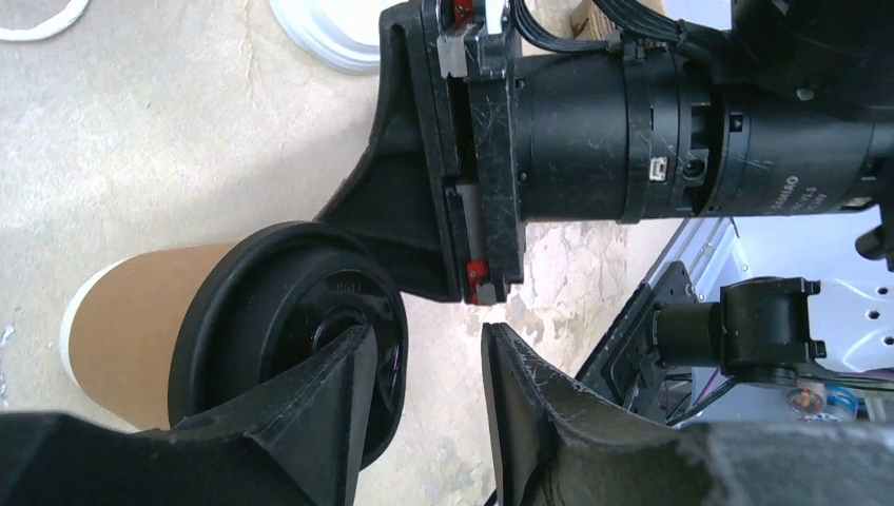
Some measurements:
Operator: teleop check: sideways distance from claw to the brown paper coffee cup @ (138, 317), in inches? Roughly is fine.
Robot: Close to 4 inches left.
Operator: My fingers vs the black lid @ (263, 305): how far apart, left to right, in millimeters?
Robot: Looks like 44 millimeters left.
